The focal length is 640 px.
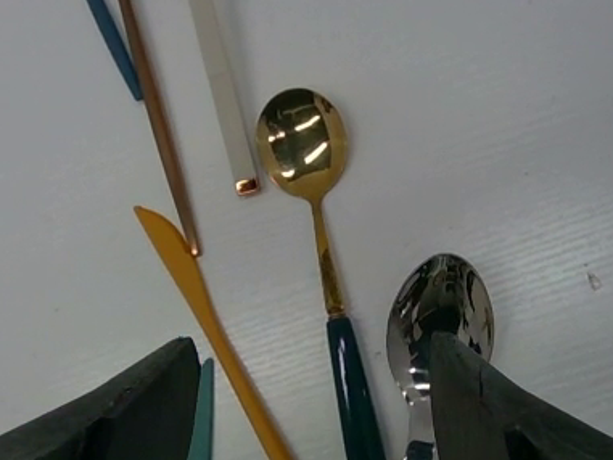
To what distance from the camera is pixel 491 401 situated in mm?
97

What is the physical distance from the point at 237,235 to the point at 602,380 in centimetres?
16.5

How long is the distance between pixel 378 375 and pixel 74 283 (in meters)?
0.152

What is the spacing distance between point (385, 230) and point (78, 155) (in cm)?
15.8

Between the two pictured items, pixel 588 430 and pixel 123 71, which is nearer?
pixel 588 430

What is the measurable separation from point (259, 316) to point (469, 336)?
96 millimetres

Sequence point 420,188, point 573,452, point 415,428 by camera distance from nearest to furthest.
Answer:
point 573,452
point 415,428
point 420,188

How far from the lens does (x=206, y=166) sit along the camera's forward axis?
0.301 meters

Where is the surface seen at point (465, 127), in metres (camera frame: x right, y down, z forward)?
(0.068, -0.043, 0.272)

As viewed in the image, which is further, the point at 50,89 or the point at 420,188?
the point at 50,89

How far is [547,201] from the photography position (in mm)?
257

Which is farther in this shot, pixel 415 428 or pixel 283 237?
pixel 283 237

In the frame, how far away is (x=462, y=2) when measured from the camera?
0.282 m

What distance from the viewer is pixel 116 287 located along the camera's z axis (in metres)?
0.301

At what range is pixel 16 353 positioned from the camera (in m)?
0.309

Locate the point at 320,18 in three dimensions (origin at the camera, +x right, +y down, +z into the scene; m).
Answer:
(0.007, -0.097, 0.299)

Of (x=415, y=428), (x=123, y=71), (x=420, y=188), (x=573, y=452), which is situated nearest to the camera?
(x=573, y=452)

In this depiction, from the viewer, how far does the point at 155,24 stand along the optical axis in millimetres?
322

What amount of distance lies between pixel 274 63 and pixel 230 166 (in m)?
0.053

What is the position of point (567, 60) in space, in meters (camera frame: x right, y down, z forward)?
(0.109, -0.071, 0.265)

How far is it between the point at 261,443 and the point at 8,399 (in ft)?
0.424

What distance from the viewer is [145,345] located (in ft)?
0.958

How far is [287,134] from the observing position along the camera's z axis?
271 mm
